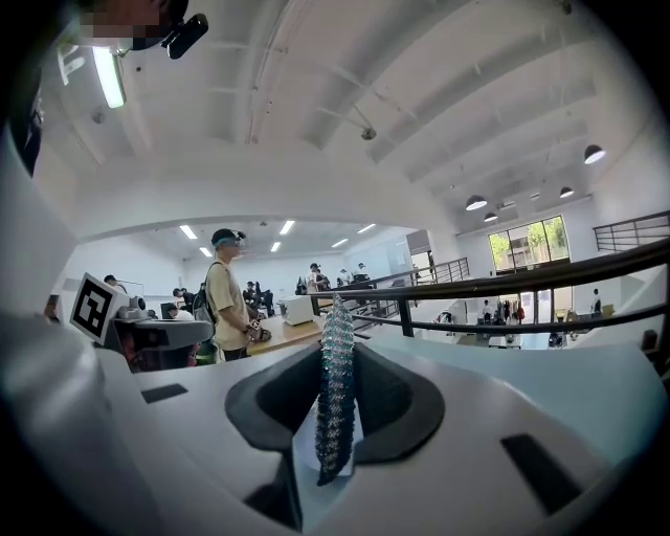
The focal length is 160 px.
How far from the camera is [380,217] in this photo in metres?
3.263

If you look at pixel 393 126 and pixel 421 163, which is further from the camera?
pixel 421 163

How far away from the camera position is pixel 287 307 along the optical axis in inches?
59.00

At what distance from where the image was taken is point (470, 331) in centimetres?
60.9

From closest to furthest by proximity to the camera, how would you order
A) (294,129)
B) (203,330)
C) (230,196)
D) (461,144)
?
1. (203,330)
2. (230,196)
3. (294,129)
4. (461,144)

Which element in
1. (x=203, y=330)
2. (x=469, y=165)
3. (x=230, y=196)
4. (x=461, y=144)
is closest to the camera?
(x=203, y=330)

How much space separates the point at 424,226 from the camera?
14.226 feet

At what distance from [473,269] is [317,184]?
687.2 centimetres

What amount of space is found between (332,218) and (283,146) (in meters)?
1.584

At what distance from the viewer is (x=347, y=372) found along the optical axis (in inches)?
3.25

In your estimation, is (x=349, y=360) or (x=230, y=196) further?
(x=230, y=196)

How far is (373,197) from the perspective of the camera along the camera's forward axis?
127.29 inches

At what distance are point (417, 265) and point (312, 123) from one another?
17.162 ft

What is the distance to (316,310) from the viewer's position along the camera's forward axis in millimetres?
2066

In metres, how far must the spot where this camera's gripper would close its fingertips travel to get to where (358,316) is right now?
1.327

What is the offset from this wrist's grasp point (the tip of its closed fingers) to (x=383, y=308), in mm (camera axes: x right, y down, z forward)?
(927, 752, 2944)

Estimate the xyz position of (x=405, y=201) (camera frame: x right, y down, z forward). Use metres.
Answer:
(1.827, -1.795, 3.885)

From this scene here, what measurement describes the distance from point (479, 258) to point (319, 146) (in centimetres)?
693.1

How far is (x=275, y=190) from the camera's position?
2142mm

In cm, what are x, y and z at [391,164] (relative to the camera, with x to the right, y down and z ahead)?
(136.9, -265.8, 353.7)

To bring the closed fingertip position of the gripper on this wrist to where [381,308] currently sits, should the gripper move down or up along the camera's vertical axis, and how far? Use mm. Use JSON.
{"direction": "down", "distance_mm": 740}

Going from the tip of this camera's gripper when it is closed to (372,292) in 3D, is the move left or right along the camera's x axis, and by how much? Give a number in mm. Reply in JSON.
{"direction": "right", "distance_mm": 263}

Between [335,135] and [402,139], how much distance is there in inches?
54.14

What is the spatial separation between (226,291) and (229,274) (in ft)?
0.491

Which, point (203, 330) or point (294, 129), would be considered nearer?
point (203, 330)

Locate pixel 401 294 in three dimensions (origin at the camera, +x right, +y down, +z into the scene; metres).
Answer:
(0.392, 0.163, 0.927)

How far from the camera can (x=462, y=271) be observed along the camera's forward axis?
5481 mm
